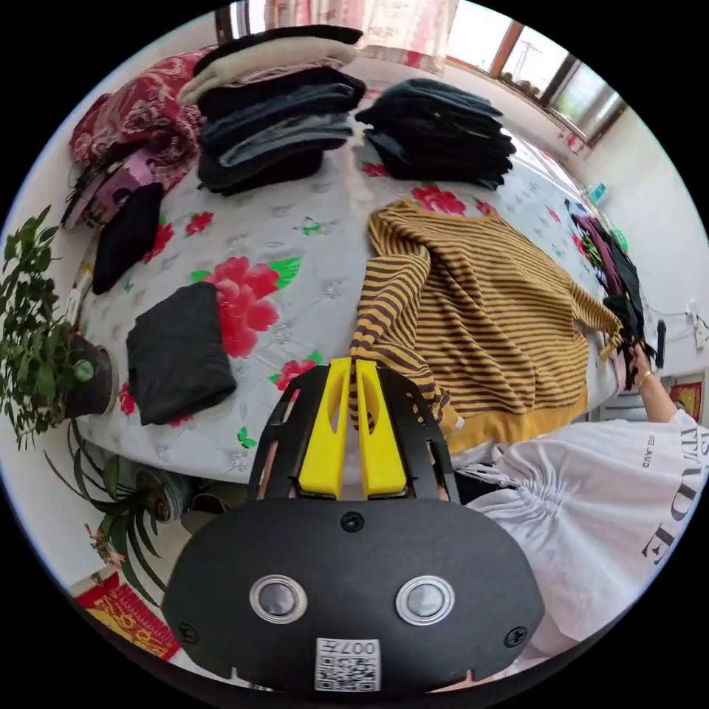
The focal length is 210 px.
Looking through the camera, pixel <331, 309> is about 361 millimeters away.
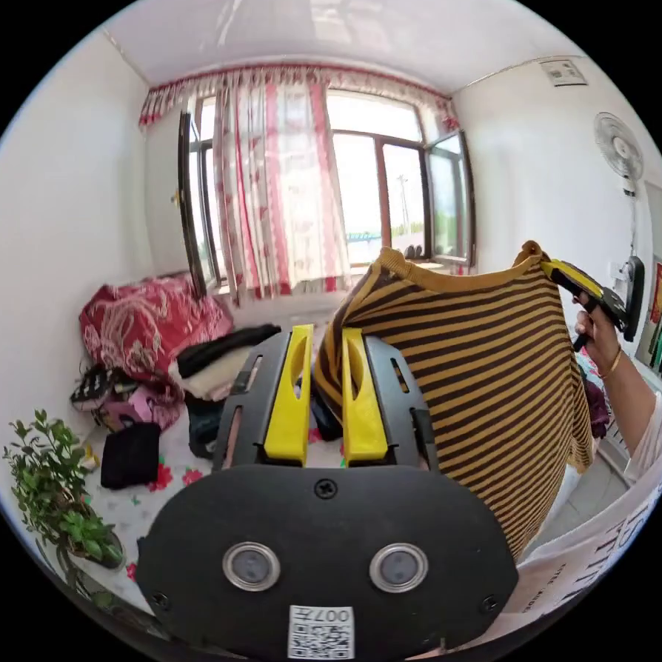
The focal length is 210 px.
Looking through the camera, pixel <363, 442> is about 65 millimeters away.
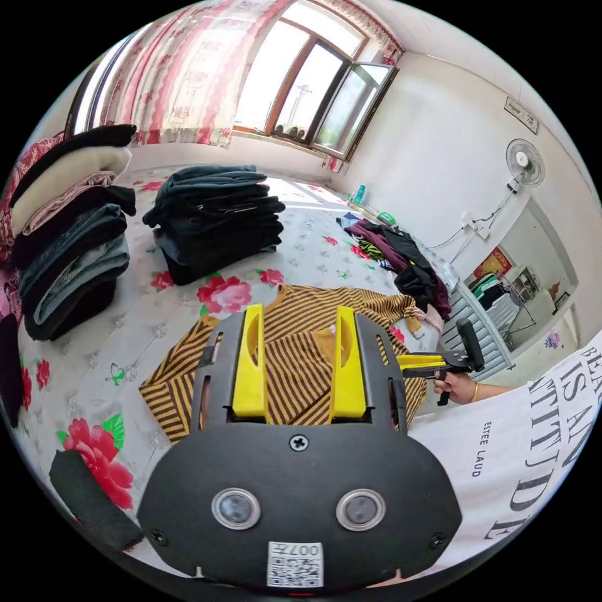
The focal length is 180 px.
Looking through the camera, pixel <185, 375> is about 286 millimeters away.
